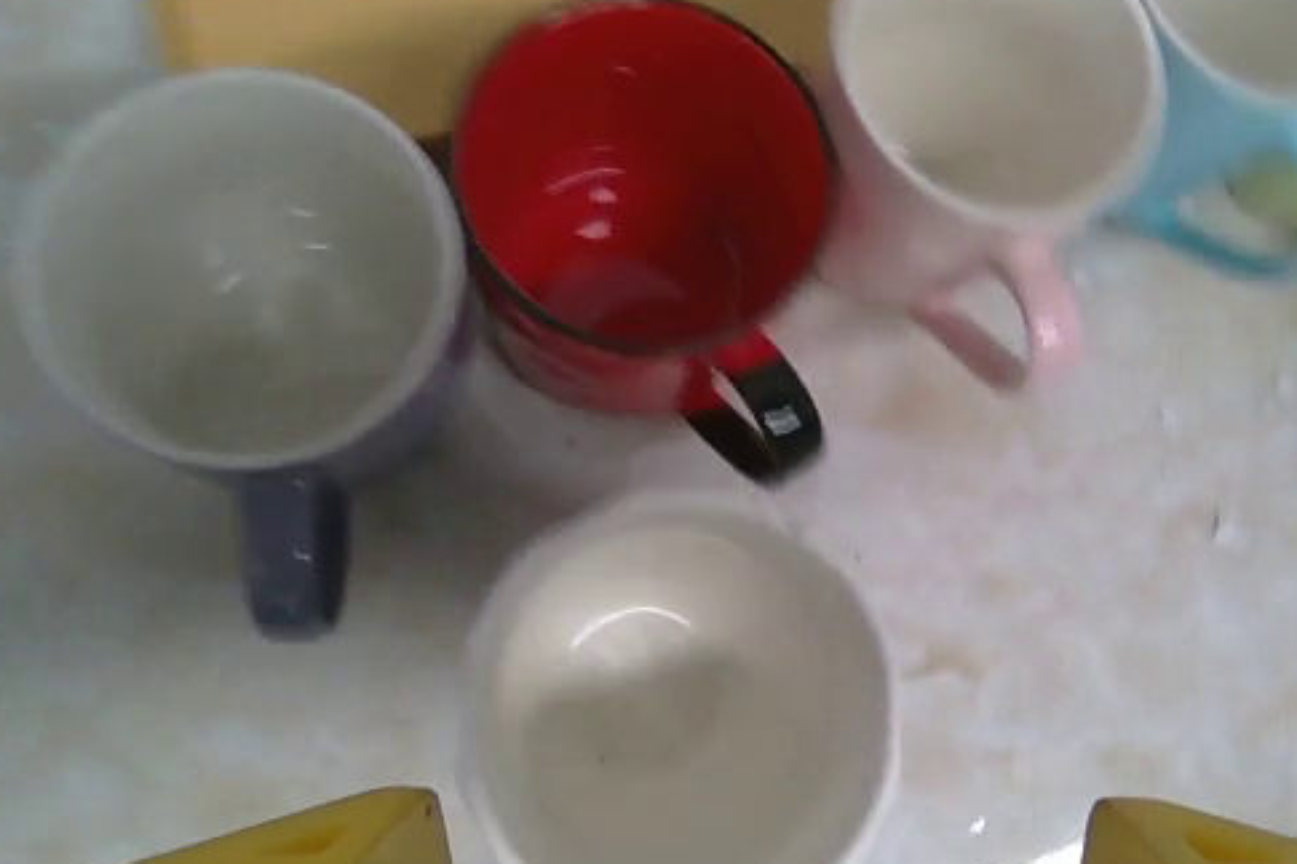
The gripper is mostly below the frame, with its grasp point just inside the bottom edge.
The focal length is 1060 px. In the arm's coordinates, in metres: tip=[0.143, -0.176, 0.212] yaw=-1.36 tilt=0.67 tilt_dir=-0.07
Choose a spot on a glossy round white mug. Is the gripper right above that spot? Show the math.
Glossy round white mug: at (677, 723)
Spot straight below the gripper: (625, 736)
Gap right in the image ≈ 0.011 m
Gap up in the image ≈ 0.003 m
Image right, in the arm's axes = (cos(yaw), sin(yaw)) = (cos(-1.36), sin(-1.36)) = (0.209, -0.978)
Image up, in the arm's axes = (-sin(yaw), cos(yaw)) = (0.978, 0.209)
Move = gap right × image right + gap up × image up = 0.011 × (0.209, -0.978) + 0.003 × (0.978, 0.209) = (0.005, -0.010) m
Target = tip + move = (0.143, -0.176) + (0.005, -0.010) = (0.148, -0.186) m
Length of the move = √(0.005² + (-0.010)²) = 0.011 m
Lined up (within 0.02 m)? 0.011 < 0.02, so yes
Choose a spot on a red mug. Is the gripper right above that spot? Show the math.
Red mug: at (637, 185)
Spot straight below the gripper: (625, 736)
Gap right in the image ≈ 0.003 m
Gap up in the image ≈ 0.149 m
Image right, in the arm's axes = (cos(yaw), sin(yaw)) = (cos(-1.36), sin(-1.36)) = (0.209, -0.978)
Image up, in the arm's axes = (-sin(yaw), cos(yaw)) = (0.978, 0.209)
Move = gap right × image right + gap up × image up = 0.003 × (0.209, -0.978) + 0.149 × (0.978, 0.209) = (0.146, 0.028) m
Target = tip + move = (0.143, -0.176) + (0.146, 0.028) = (0.289, -0.148) m
Length of the move = √(0.146² + 0.028²) = 0.149 m
Lined up (within 0.02 m)? 0.149 ≥ 0.02, so no
